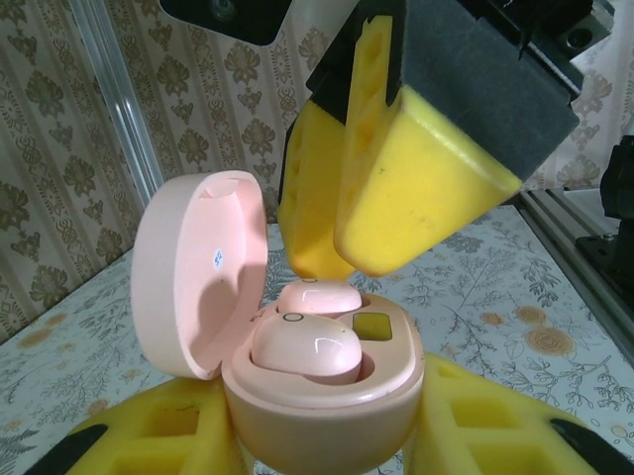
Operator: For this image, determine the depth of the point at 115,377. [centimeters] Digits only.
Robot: 41
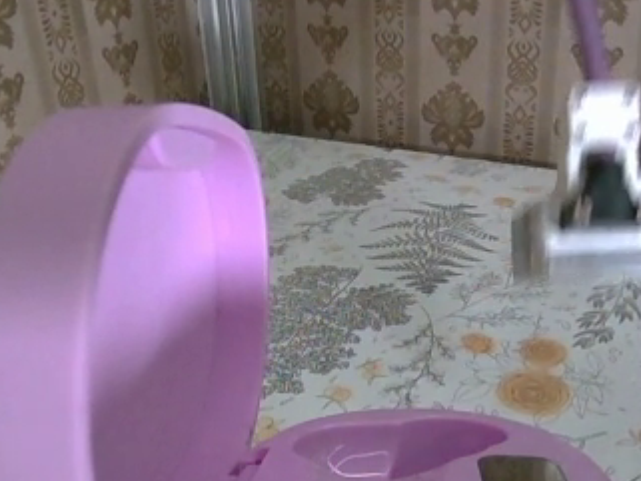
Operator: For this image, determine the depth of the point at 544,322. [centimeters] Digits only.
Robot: 47
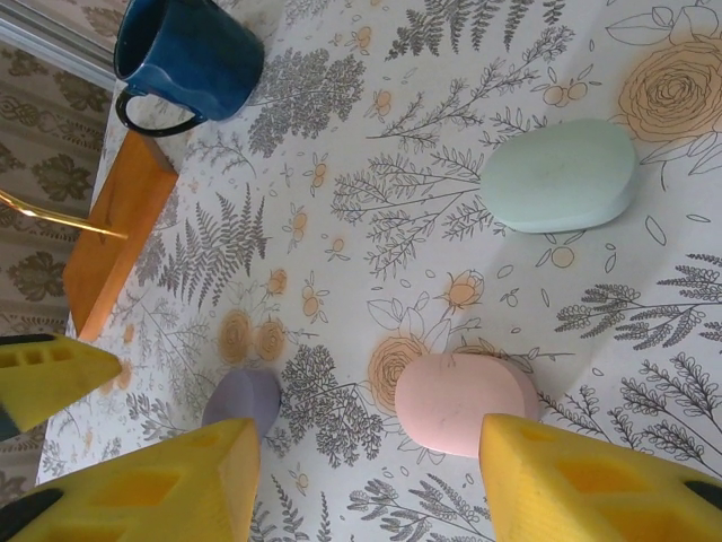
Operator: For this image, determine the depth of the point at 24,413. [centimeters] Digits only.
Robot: 20
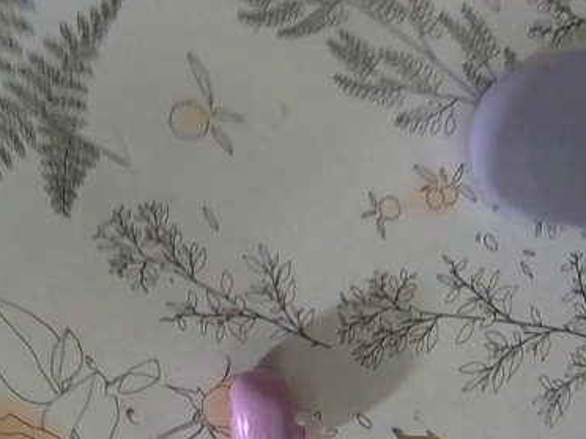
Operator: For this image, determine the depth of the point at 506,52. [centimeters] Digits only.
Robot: 16
